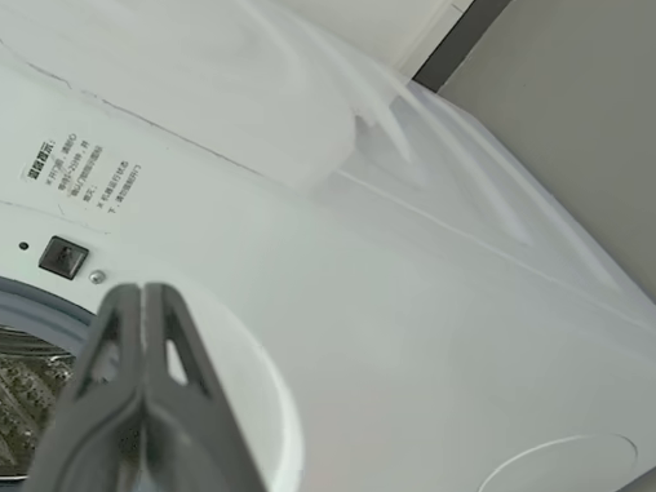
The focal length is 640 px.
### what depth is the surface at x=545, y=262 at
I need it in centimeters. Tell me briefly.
Along the camera's viewing axis, the surface at x=545, y=262 is 49.7 centimeters out.

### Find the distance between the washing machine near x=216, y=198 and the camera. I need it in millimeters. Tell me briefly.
The estimated depth of the washing machine near x=216, y=198 from the camera is 304 millimeters.

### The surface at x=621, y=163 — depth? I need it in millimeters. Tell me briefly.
From the lens, the surface at x=621, y=163 is about 708 millimeters away.

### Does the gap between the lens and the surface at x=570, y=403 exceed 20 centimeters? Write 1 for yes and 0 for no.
1

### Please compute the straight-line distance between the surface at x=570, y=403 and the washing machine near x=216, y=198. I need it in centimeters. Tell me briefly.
The surface at x=570, y=403 and the washing machine near x=216, y=198 are 28.5 centimeters apart.

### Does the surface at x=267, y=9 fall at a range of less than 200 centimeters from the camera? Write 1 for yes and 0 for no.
1

